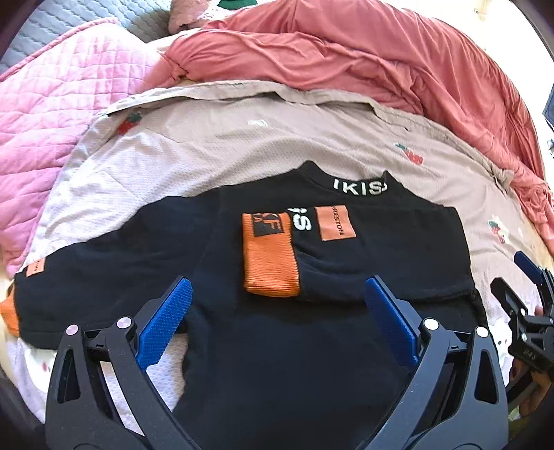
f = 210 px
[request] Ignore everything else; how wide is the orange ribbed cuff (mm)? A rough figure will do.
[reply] about 49 millimetres
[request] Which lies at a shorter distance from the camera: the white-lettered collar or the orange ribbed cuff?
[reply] the orange ribbed cuff
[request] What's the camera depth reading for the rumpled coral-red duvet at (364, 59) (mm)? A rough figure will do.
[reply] about 386 millimetres
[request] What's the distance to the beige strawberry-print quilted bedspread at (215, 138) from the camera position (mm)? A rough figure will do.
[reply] about 314 millimetres
